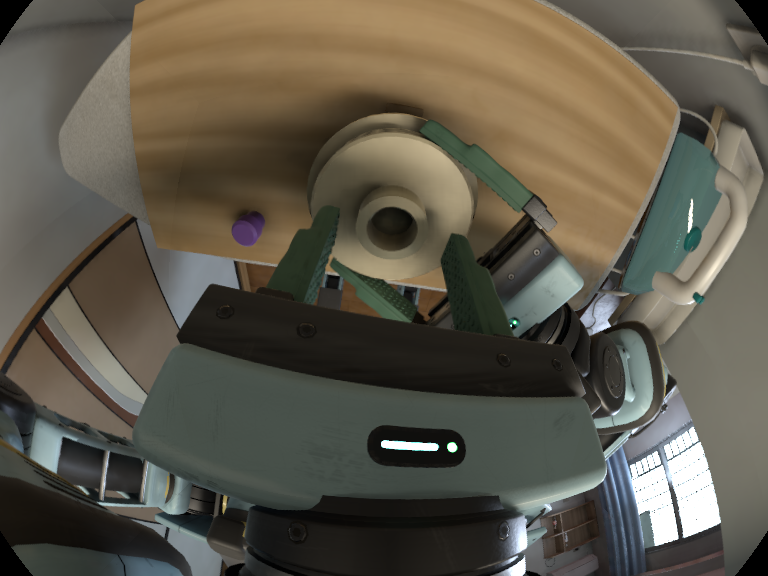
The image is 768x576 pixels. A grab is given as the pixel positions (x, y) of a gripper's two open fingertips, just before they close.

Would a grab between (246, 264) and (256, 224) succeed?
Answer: No

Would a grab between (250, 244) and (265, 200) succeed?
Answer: Yes

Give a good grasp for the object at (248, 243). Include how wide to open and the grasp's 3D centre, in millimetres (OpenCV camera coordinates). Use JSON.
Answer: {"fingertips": [[237, 206], [270, 237]], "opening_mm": 53, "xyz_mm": [-145, -74, 276]}

